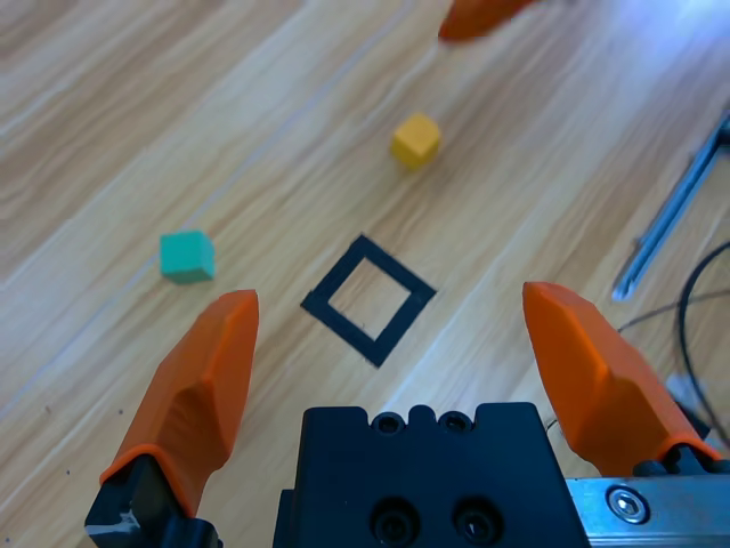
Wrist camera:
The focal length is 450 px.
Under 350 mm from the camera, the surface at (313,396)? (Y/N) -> N
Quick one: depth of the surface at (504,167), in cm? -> roughly 51.4 cm
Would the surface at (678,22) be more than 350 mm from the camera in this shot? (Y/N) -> Y
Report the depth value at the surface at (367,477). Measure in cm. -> roughly 6.9 cm
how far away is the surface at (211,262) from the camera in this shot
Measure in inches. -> roughly 18.2 in
